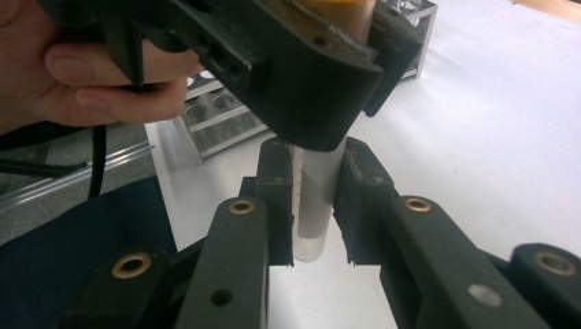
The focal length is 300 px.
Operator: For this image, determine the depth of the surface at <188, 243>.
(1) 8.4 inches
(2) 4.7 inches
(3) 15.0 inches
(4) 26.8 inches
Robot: 1
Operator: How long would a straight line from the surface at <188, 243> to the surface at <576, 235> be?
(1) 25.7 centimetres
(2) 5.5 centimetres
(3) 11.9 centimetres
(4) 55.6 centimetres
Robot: 1
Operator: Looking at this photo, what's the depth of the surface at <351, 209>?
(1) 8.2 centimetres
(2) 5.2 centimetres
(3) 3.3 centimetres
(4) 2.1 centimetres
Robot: 1
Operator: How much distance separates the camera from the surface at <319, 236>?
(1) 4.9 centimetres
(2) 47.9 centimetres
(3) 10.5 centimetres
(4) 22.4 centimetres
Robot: 3
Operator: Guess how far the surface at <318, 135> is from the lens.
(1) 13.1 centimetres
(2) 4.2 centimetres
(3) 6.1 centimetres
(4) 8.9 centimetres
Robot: 3
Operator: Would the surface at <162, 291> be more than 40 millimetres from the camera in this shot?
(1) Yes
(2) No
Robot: 1
